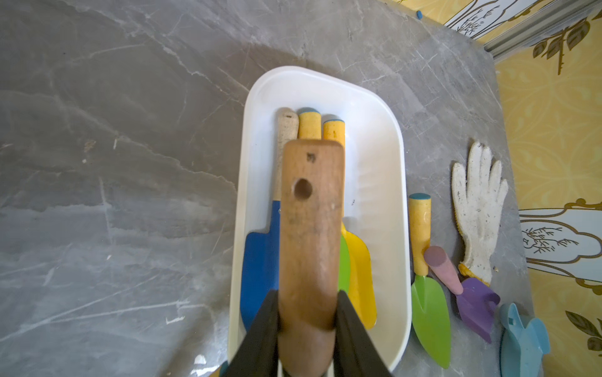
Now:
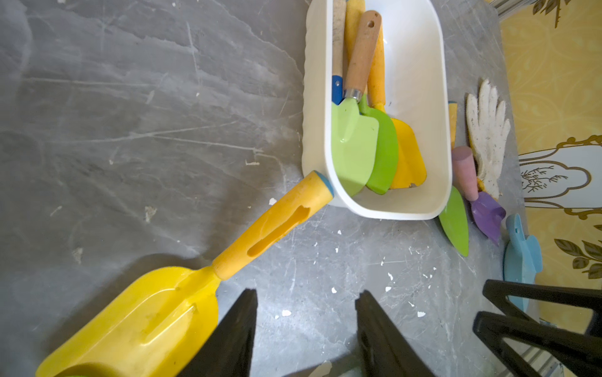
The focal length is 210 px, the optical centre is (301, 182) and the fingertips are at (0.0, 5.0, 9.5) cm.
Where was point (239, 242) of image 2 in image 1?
out of view
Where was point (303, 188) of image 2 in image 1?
out of view
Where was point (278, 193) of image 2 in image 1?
[207, 347]
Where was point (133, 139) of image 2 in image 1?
[24, 333]
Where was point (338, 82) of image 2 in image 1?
[279, 209]
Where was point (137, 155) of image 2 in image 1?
[28, 350]
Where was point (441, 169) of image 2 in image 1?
[399, 304]
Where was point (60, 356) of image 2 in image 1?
out of view
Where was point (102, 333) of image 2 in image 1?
out of view
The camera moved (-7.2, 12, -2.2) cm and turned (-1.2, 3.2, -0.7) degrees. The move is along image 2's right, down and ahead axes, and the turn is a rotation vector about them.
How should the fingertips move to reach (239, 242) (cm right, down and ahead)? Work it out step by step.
Match in image 1: out of view, so can't triangulate
Depth ≈ 15.4 cm
Right of the camera ≈ -4.5 cm
Down from the camera ≈ 4.1 cm
From the fingertips = (right, down, depth) − fingertips = (-4.5, 4.1, 15.4) − (0.0, 5.0, 9.5) = (-4.5, -0.9, 5.9) cm
Would the fingertips close on that exact spot? no
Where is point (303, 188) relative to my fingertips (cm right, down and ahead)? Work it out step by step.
Match in image 1: out of view, so can't triangulate
Depth ≈ 15.3 cm
Right of the camera = (x − centre x) × depth / focal length = (303 − 301) × 15.3 / 210 = 0.1 cm
Down from the camera = (y − centre y) × depth / focal length = (188 − 182) × 15.3 / 210 = 0.4 cm
From the fingertips = (right, down, depth) − fingertips = (0.1, 0.4, 15.3) − (0.0, 5.0, 9.5) = (0.1, -4.6, 5.8) cm
Would the fingertips close on that exact spot? no
